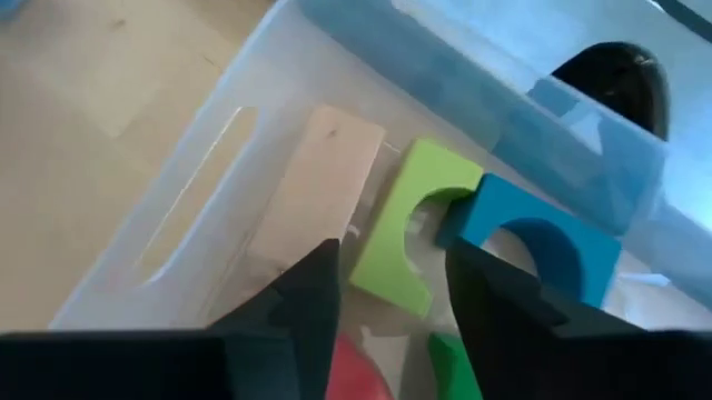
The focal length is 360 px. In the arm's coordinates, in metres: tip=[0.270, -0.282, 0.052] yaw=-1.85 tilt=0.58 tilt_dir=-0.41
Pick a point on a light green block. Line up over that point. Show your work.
Light green block: at (388, 233)
Going straight down, the gripper lands at: (381, 260)
Error right in the image ≈ 0.003 m
Error up in the image ≈ 0.009 m
Image right, in the arm's axes = (cos(yaw), sin(yaw)) = (cos(-1.85), sin(-1.85)) = (-0.276, -0.961)
Image up, in the arm's axes = (-sin(yaw), cos(yaw)) = (0.961, -0.276)
Move = error right × image right + error up × image up = 0.003 × (-0.276, -0.961) + 0.009 × (0.961, -0.276) = (0.008, -0.005) m
Target = tip + move = (0.270, -0.282) + (0.008, -0.005) = (0.278, -0.287) m
Length of the move = √(0.008² + (-0.005)²) = 0.009 m
Lined up already (within 0.02 m)? 0.009 < 0.02, so yes
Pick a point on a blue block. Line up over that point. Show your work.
Blue block: at (534, 238)
Going straight down, the gripper lands at: (381, 260)
Error right in the image ≈ 0.069 m
Error up in the image ≈ 0.010 m
Image right, in the arm's axes = (cos(yaw), sin(yaw)) = (cos(-1.85), sin(-1.85)) = (-0.276, -0.961)
Image up, in the arm's axes = (-sin(yaw), cos(yaw)) = (0.961, -0.276)
Move = error right × image right + error up × image up = 0.069 × (-0.276, -0.961) + 0.010 × (0.961, -0.276) = (-0.009, -0.069) m
Target = tip + move = (0.270, -0.282) + (-0.009, -0.069) = (0.261, -0.351) m
Length of the move = √((-0.009)² + (-0.069)²) = 0.070 m
Lined up already (within 0.02 m)? 0.070 ≥ 0.02, so no
